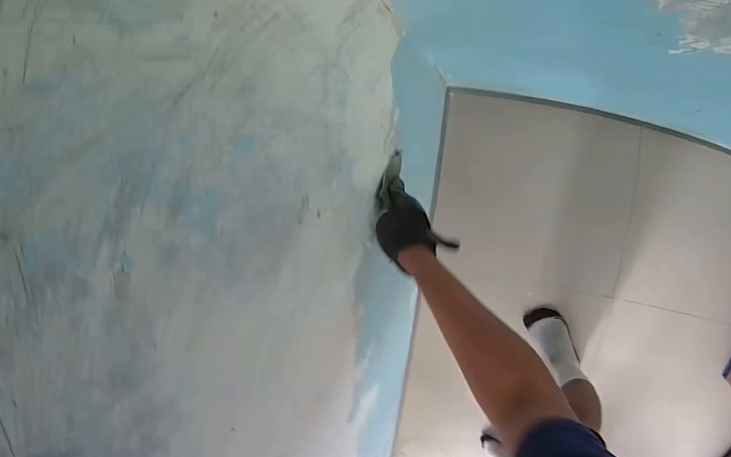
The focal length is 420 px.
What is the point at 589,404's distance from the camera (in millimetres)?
792

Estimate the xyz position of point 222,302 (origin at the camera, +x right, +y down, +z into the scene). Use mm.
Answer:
(-100, 50, 275)

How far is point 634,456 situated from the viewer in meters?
1.133

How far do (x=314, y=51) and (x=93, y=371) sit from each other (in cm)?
29.8

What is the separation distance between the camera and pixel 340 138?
431 mm

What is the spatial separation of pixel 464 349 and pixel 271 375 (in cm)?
21.5

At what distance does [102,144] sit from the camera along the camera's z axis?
158 millimetres

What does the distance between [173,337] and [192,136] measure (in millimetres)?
120

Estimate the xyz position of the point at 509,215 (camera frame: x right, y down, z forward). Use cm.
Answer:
(40.0, -4.4, 110.8)

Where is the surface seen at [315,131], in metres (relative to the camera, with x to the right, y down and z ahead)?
(-0.045, -0.090, 0.373)

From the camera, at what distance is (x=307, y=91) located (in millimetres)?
343

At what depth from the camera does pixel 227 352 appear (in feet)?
0.942

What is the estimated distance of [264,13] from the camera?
25.5 cm

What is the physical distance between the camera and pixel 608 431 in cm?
114.9

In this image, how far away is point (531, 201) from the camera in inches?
42.06

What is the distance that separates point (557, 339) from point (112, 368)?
1197 mm
